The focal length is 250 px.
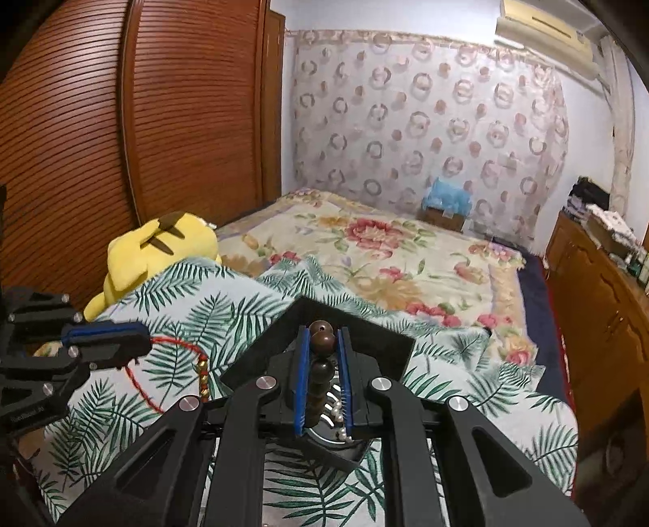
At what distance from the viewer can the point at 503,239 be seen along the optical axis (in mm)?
1595

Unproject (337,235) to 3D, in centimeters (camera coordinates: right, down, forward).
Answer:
(6.2, -17.0, 110.2)

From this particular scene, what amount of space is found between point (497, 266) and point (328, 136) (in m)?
1.654

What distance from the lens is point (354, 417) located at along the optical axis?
6.7cm

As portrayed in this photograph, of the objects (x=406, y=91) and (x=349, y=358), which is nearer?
(x=349, y=358)

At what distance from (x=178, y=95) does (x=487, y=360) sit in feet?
4.387

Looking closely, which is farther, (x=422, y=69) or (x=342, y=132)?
(x=342, y=132)

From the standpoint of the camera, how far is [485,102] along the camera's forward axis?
1.195 m

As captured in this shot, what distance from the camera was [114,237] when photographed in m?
0.658

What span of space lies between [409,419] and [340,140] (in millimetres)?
2150

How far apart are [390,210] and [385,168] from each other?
0.355m

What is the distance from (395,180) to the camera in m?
1.857

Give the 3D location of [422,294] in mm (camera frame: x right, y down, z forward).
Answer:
(328, 68, 783)

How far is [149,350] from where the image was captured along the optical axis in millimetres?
114

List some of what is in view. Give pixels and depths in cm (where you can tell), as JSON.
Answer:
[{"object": "wooden wardrobe", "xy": [121, 142]}, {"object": "red cord", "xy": [182, 343]}, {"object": "box", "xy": [389, 345], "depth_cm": 22.6}, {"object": "brown wooden bead bracelet", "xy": [322, 371]}]

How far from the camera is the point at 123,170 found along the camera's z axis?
607mm

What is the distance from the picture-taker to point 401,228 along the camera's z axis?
45.97 inches

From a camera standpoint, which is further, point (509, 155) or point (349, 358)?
point (509, 155)
